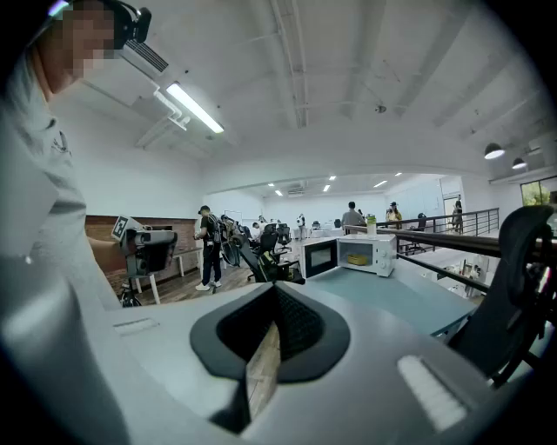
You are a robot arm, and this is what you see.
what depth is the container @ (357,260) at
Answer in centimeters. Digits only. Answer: 92.0
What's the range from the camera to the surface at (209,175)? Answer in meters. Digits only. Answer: 3.485
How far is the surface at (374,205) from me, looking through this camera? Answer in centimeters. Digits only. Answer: 547.3
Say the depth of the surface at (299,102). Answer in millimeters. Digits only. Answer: 2057
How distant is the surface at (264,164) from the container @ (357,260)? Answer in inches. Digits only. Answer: 113.7
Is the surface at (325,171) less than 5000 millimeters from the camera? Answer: Yes
